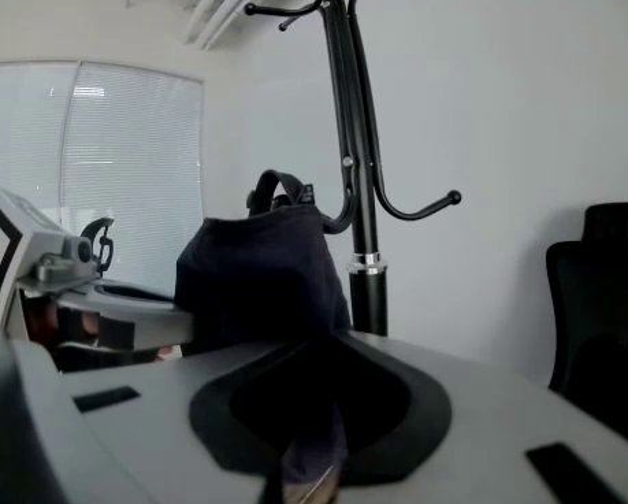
camera to the spot at pixel [419, 191] distance pls
[A] 158 centimetres [B] 74 centimetres

B

I wonder if the spot at pixel [158, 269] is further away from the camera than the spot at pixel [346, 251].
[A] No [B] Yes

B

the depth at the spot at pixel [500, 241]?
[A] 37 centimetres [B] 146 centimetres [C] 58 centimetres [D] 92 centimetres

C

If I'm looking through this camera, how far away is the spot at pixel [389, 151]?
[A] 78 centimetres [B] 47 centimetres

A

In the actual world, the spot at pixel [500, 241] is how far from the spot at pixel [389, 151]?
[A] 56 centimetres [B] 111 centimetres

A

From the viewpoint of this shot, is the spot at pixel [137, 141] under 70 centimetres away?
[A] Yes [B] No

B

